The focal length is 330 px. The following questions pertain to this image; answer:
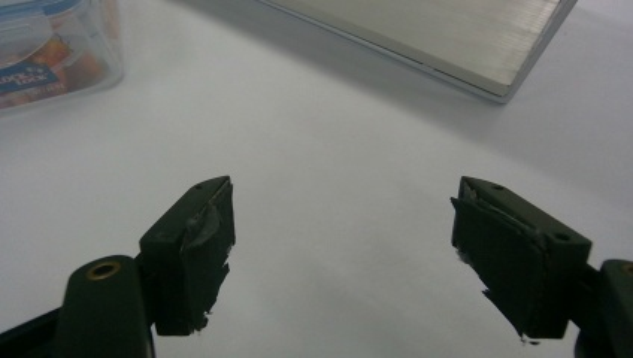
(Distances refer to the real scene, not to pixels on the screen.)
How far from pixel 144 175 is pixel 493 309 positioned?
206mm

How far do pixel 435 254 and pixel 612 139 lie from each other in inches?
5.74

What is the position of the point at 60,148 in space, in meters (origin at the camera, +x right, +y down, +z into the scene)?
(-0.166, -0.020, 0.209)

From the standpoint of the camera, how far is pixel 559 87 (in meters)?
0.229

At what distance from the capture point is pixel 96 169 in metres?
0.201

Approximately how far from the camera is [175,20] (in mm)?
284

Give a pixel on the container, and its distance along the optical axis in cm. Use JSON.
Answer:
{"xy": [45, 51], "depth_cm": 20.1}

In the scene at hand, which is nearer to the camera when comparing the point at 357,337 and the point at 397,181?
the point at 357,337

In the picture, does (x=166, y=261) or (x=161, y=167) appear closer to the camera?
(x=166, y=261)

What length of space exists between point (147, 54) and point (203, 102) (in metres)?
0.079

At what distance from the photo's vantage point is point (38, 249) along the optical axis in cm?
17.4

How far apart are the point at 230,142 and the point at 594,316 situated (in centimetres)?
19.1

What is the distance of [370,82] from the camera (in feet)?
0.774

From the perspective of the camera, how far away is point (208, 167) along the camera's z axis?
201 millimetres

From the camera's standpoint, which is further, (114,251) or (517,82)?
(517,82)

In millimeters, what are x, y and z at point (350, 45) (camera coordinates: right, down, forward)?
(27, -106, 258)

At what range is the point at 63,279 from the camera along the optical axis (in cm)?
16.6

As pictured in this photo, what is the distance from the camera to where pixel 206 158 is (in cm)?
20.4
